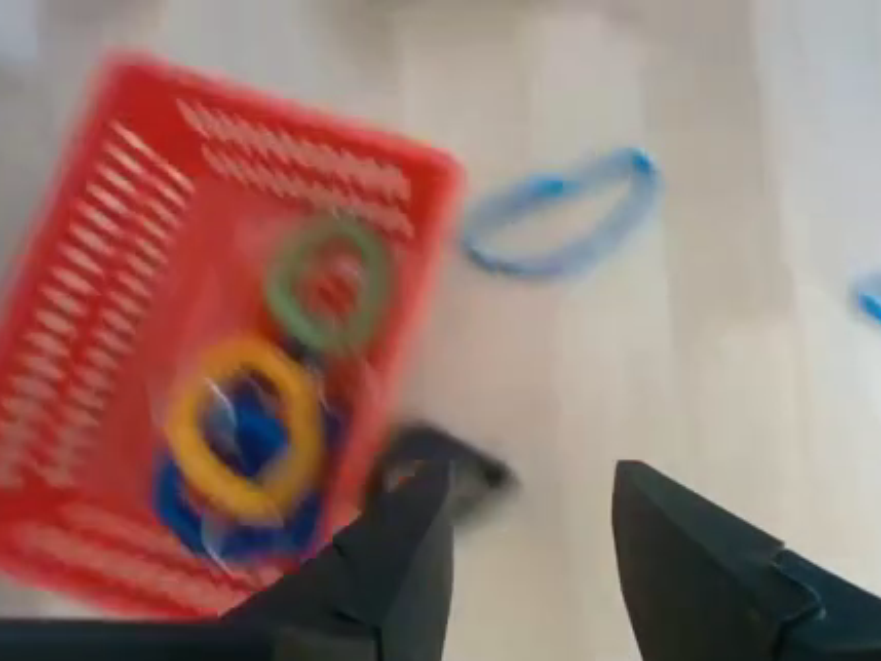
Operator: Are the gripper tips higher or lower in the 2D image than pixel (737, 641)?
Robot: Higher
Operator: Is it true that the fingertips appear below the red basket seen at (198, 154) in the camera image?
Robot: Yes
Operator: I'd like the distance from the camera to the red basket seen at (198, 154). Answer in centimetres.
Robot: 23.2 cm
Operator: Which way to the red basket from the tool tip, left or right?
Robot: Left
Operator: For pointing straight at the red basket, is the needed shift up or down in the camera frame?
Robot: Up
